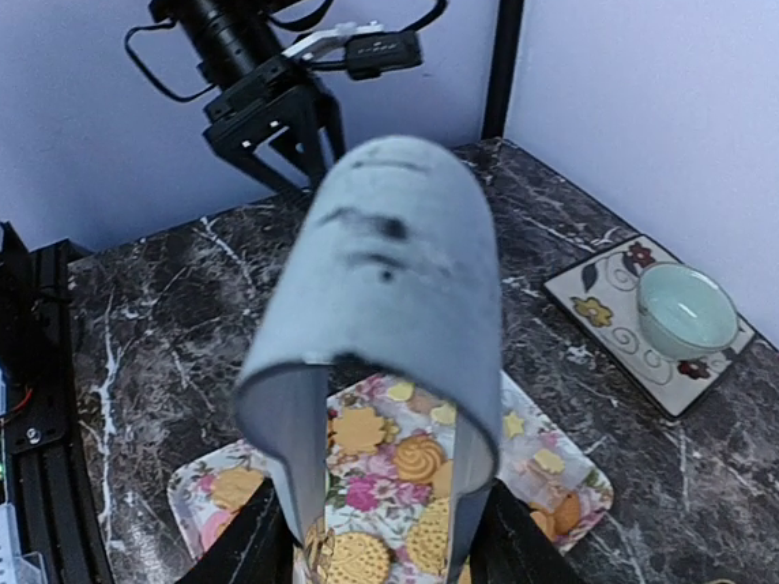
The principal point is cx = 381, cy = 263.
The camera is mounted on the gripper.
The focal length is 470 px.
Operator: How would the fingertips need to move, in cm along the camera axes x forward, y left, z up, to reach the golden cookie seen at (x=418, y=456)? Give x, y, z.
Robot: 23.9, -2.8, -9.4
